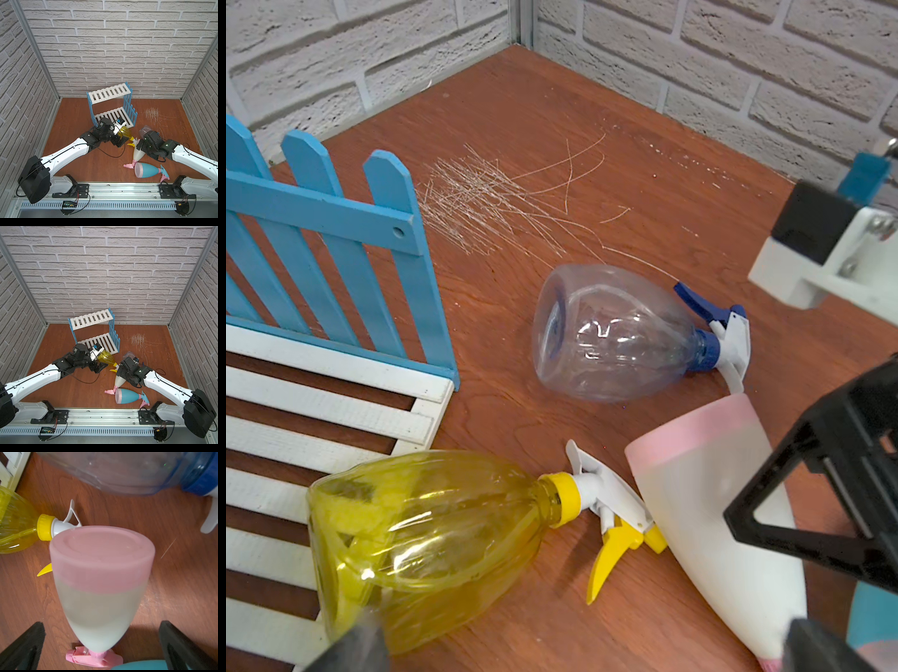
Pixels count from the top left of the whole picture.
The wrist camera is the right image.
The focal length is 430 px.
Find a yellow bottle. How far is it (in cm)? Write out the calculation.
Position in the image: (424, 536)
Edge pixels: (315, 572), (561, 522)
Apparent span = sqrt((561 - 315)^2 + (572 - 522)^2) = 251 px
True span ≈ 12.0 cm
Distance = focal length * true span / apparent span = 430 * 12.0 / 251 = 20.6 cm
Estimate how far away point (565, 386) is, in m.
0.303
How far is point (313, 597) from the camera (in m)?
0.247
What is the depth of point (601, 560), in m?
0.264
